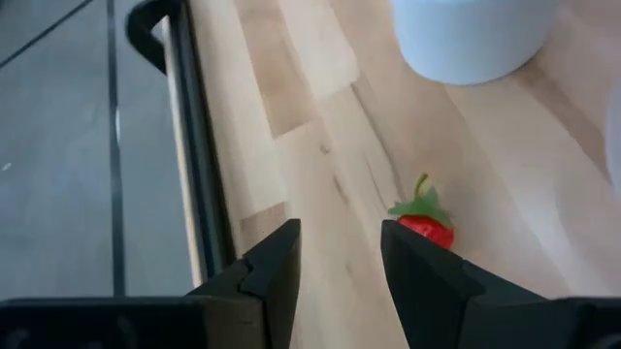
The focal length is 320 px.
What forward distance along the approach axis separates the fingertips from the red toy strawberry? Use centimeters. Answer: 5.6 centimetres.
How far are the gripper fingertips from the stem? Use centimeters. Answer: 11.4 centimetres.
Is the target, the red toy strawberry, left or right of where the fingers are? Answer: Right.
